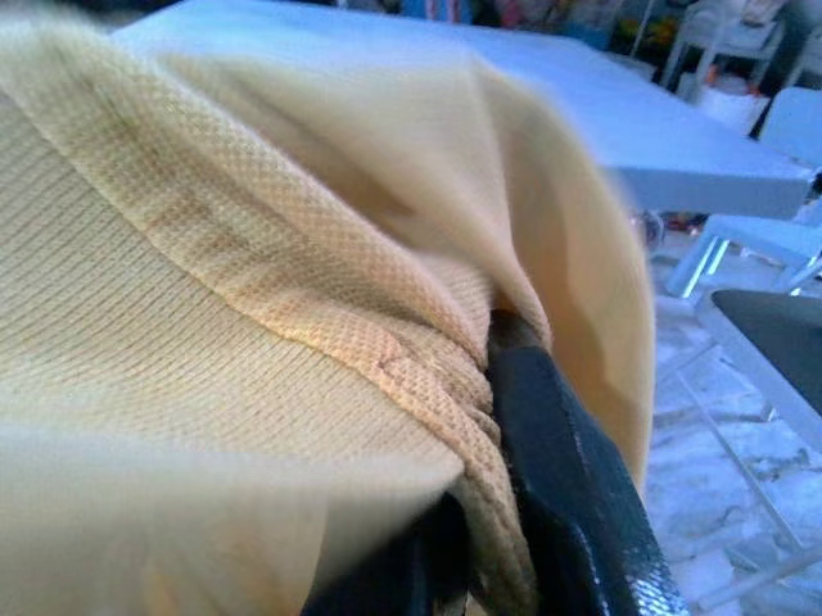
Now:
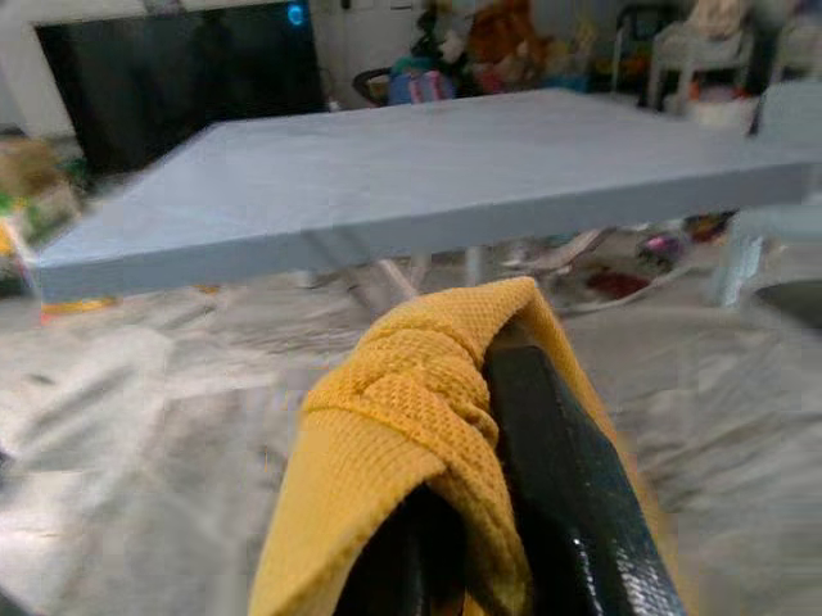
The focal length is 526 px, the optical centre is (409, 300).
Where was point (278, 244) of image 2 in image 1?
hidden
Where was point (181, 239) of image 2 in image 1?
hidden
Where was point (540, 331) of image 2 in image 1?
on the gripper
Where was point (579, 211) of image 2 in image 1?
hidden
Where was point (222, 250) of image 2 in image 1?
hidden
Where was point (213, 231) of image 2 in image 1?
hidden
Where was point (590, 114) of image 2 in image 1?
[602, 77]
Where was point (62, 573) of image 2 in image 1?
out of view
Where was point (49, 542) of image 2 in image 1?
out of view
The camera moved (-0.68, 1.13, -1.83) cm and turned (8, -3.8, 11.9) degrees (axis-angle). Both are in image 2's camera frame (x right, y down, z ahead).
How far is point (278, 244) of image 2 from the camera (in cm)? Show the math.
In image 1: hidden, so can't triangulate
Depth ≈ 45.6 cm
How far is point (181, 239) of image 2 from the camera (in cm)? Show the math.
In image 1: hidden, so can't triangulate
Depth ≈ 46.3 cm
